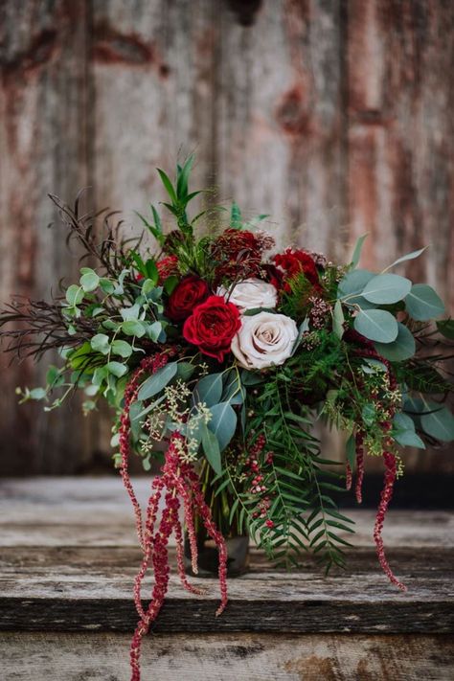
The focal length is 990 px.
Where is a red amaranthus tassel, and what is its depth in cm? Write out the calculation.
Pixel: (382, 514)
Edge pixels: (386, 452), (389, 579)
Size in the image = √((389 - 386)² + (579 - 452)²) = 127 px
Real size ≈ 14.3 cm
Depth = focal length × real size / size in the image = 990 × 14.3 / 127 = 111.5 cm
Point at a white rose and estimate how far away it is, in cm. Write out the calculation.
Pixel: (264, 340)
Edge pixels: (235, 355), (295, 324)
Size in the image = √((295 - 235)² + (355 - 324)²) = 68 px
Real size ≈ 7.5 cm
Depth = focal length × real size / size in the image = 990 × 7.5 / 68 = 109.2 cm
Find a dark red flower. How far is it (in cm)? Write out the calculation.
Pixel: (213, 327)
Edge pixels: (204, 353), (222, 297)
Size in the image = √((222 - 204)² + (353 - 297)²) = 59 px
Real size ≈ 6.5 cm
Depth = focal length × real size / size in the image = 990 × 6.5 / 59 = 109.1 cm
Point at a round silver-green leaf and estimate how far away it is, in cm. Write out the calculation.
Pixel: (386, 288)
Edge pixels: (362, 293), (411, 284)
Size in the image = √((411 - 362)² + (293 - 284)²) = 50 px
Real size ≈ 5.5 cm
Depth = focal length × real size / size in the image = 990 × 5.5 / 50 = 108.9 cm
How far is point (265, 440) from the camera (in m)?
1.096
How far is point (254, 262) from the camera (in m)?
1.136
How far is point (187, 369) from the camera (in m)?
1.110
